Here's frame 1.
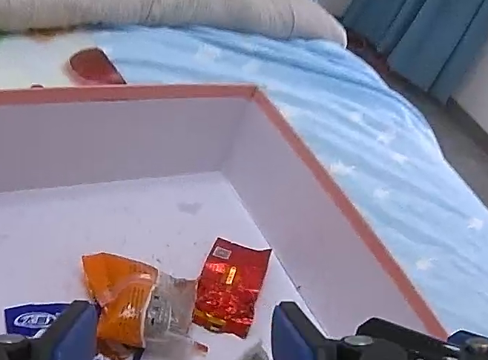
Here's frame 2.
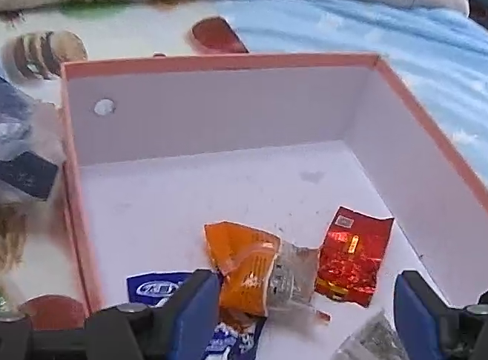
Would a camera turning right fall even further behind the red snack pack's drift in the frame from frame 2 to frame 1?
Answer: yes
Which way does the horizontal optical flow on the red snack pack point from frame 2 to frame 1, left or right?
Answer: left
